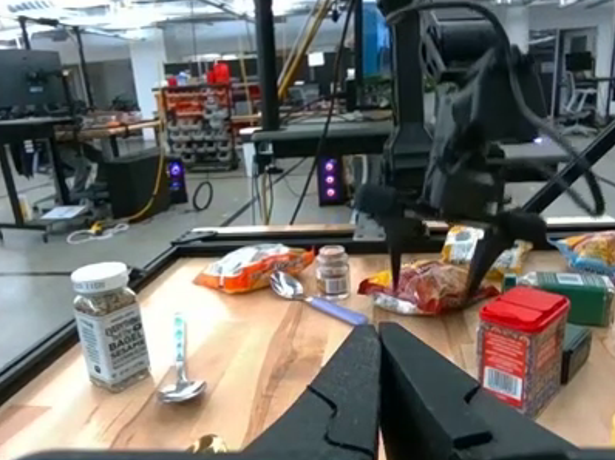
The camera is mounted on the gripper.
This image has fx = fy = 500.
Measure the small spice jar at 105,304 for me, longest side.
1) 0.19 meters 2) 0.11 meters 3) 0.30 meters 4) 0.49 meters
2
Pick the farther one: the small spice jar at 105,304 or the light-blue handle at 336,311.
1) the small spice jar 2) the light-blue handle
2
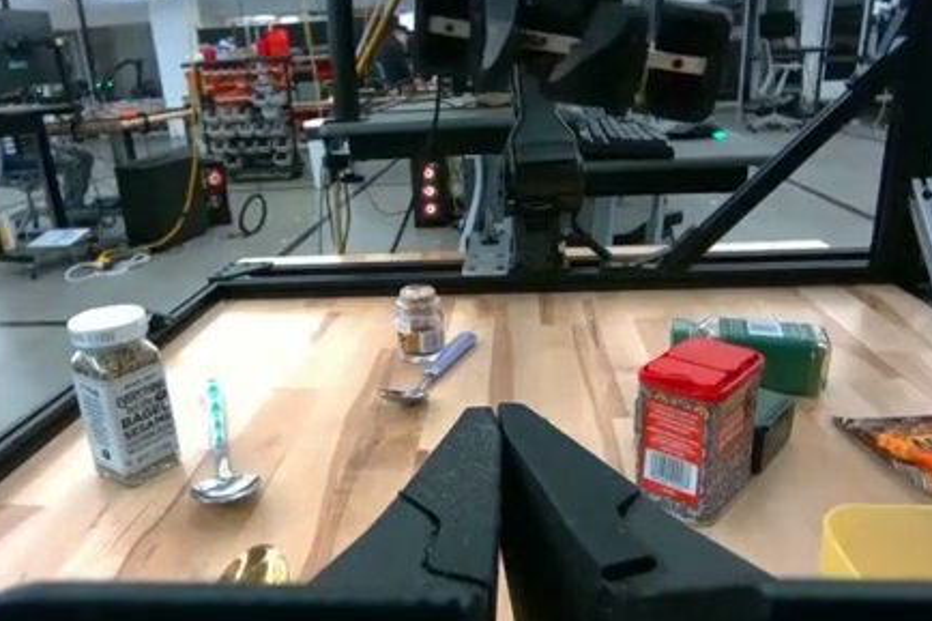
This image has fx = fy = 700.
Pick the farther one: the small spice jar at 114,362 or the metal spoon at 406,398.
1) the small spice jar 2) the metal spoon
2
